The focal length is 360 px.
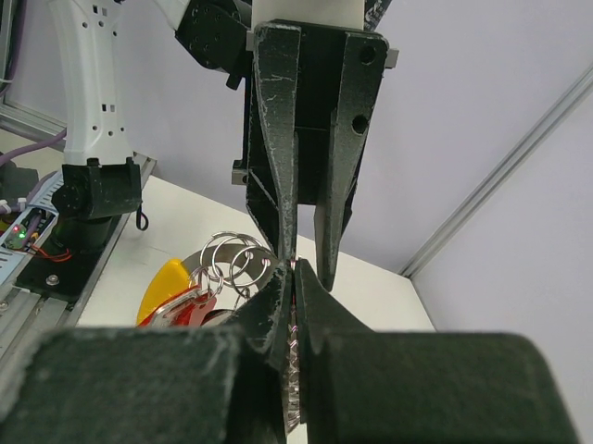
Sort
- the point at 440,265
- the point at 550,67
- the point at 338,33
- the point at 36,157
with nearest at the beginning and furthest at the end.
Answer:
the point at 338,33
the point at 36,157
the point at 550,67
the point at 440,265

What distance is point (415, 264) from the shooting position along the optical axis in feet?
3.271

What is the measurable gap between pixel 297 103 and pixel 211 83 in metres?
0.573

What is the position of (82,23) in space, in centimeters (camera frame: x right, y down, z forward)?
(-22.9, -21.3, 37.8)

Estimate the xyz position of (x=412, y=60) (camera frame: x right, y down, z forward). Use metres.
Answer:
(0.226, -0.323, 0.704)

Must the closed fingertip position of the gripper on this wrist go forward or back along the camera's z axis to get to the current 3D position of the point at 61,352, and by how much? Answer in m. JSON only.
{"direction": "back", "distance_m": 0.117}

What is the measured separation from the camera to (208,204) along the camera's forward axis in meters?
0.751

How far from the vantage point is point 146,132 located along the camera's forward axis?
0.736m

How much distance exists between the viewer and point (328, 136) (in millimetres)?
197

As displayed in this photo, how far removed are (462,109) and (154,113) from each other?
64.6cm

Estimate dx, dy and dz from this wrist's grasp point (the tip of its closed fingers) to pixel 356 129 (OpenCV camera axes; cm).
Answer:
(3.0, -6.4, 2.6)

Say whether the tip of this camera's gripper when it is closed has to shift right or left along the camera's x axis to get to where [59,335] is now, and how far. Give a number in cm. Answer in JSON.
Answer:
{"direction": "left", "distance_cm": 2.2}

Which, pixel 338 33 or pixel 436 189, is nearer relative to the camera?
pixel 338 33

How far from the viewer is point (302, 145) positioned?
20.0cm

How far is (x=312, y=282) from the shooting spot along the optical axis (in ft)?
0.377

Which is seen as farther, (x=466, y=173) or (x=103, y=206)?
(x=466, y=173)

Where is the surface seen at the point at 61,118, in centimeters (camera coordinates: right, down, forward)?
(-46.4, -20.8, 70.2)

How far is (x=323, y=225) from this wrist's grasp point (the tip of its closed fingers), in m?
0.026

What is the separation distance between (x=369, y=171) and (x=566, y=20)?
1.534 feet

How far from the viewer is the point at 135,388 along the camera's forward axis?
3.1cm

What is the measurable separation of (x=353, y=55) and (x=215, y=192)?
0.696m

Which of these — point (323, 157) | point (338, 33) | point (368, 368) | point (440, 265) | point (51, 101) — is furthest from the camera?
point (440, 265)

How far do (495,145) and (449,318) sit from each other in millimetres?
417

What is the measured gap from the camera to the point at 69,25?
0.376m

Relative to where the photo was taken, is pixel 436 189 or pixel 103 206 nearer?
pixel 103 206

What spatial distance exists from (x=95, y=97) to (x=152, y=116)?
0.328 metres

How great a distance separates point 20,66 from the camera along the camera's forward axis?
645 mm
